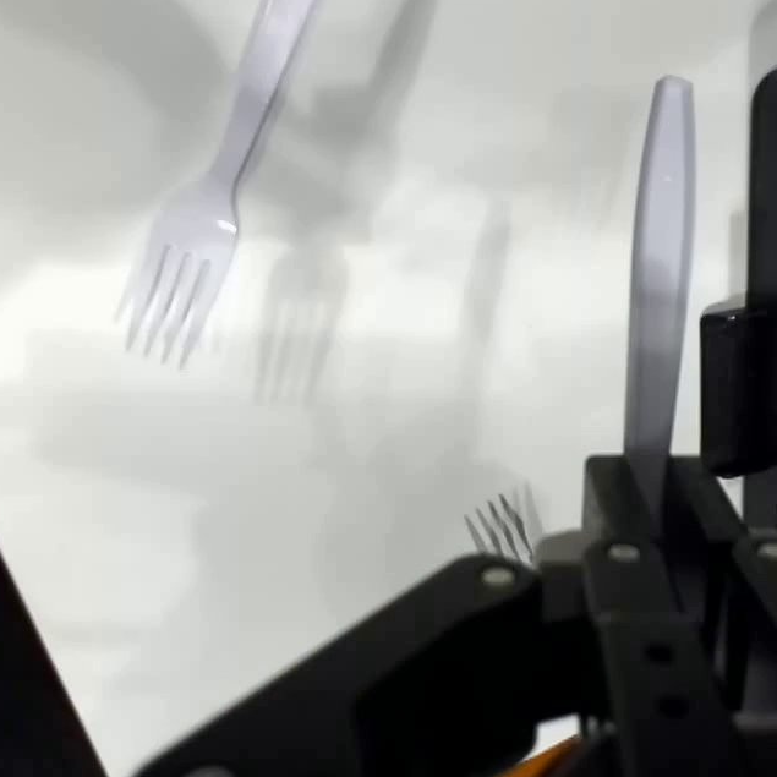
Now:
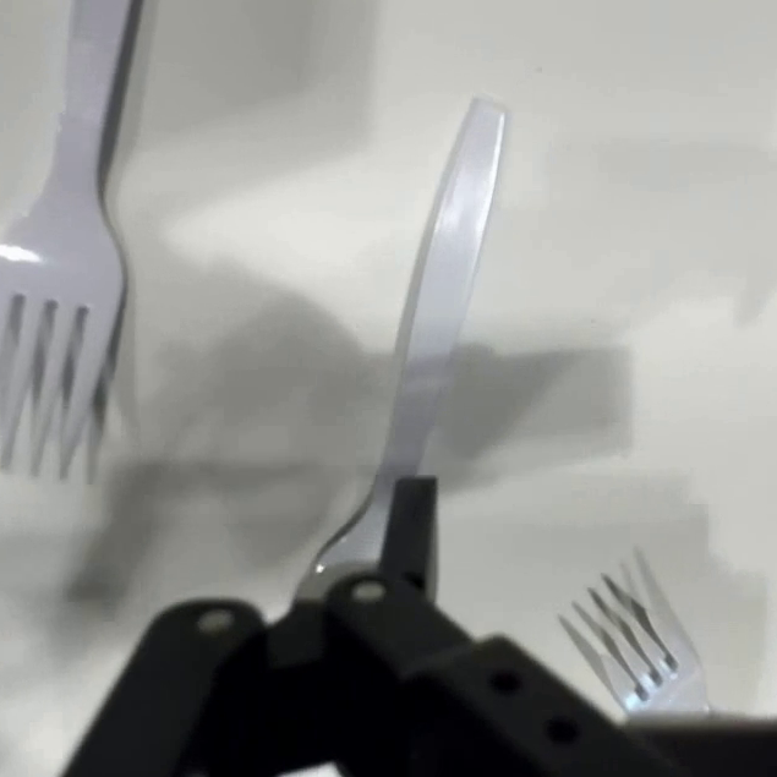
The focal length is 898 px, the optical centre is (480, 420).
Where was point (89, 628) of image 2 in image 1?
[165, 462]
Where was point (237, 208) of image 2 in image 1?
[318, 211]
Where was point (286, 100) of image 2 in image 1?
[365, 146]
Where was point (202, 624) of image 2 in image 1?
on the gripper
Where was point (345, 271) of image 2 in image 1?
[378, 263]
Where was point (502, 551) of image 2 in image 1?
[438, 464]
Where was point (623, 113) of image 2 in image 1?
[583, 193]
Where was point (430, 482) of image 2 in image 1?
moved
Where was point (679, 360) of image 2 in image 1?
[583, 362]
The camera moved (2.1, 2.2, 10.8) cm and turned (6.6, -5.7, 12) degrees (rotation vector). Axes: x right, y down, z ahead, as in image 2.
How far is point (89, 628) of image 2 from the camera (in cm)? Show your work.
Same point in image 1: (165, 462)
Lens distortion: small
Corrected for the turn = (165, 462) rotated by (-6.6, 5.7, -12) degrees = (284, 618)
Parallax in x = 284 - 89 = 195 px
Pixels from centre = 284 - 480 = -196 px
Depth = (focal length * move right - pixels from centre * move ahead) / parallax = (898 * 2.1 - (-196) * 10.8) / 195 = (1885.8 - (-2116.8)) / 195 = 4002.6 / 195 = 20.5 cm
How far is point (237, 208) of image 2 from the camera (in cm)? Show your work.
Same point in image 1: (318, 211)
Lens distortion: small
Corrected for the turn = (318, 211) rotated by (-6.6, 5.7, -12) degrees = (383, 347)
Parallax in x = 383 - 237 = 146 px
Pixels from centre = 383 - 480 = -97 px
Depth = (focal length * move right - pixels from centre * move ahead) / parallax = (898 * 2.1 - (-97) * 10.8) / 146 = (1885.8 - (-1047.6)) / 146 = 2933.4 / 146 = 20.1 cm
